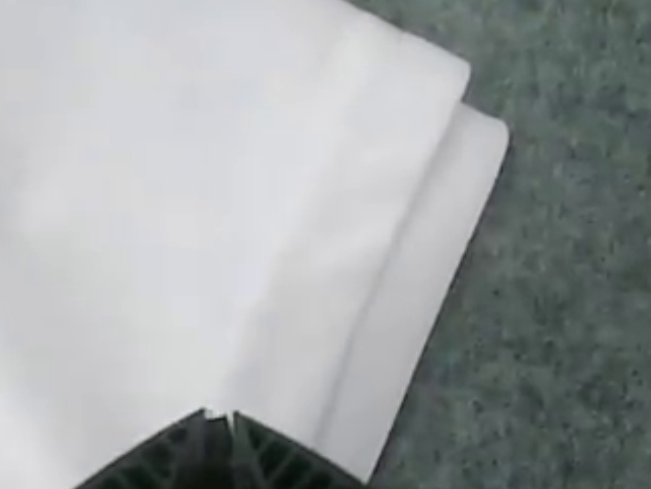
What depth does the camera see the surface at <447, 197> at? From where the picture was taken, the surface at <447, 197> is about 15.0 centimeters away.
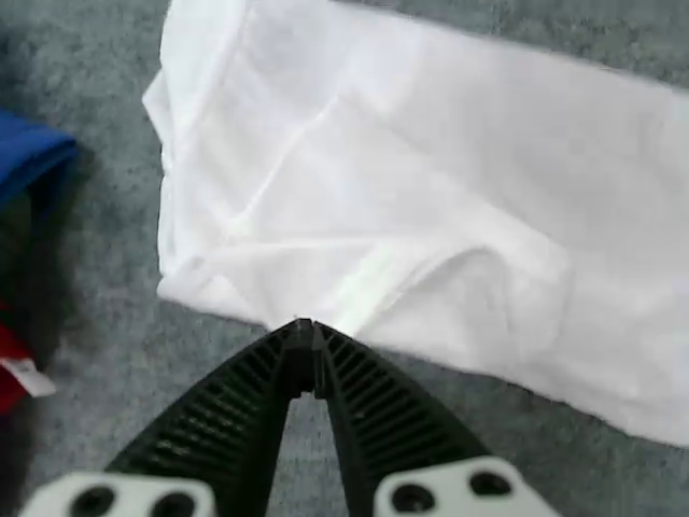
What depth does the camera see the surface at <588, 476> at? From where the picture was taken, the surface at <588, 476> is about 20.6 centimeters away.
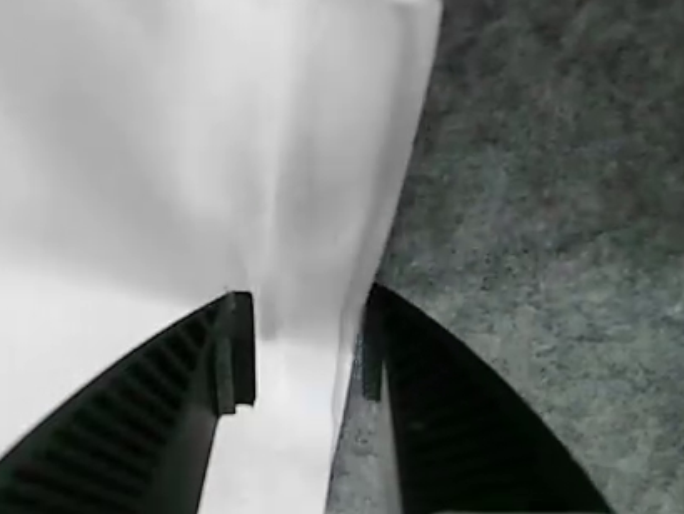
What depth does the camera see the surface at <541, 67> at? From where the picture was taken, the surface at <541, 67> is about 11.5 centimeters away.
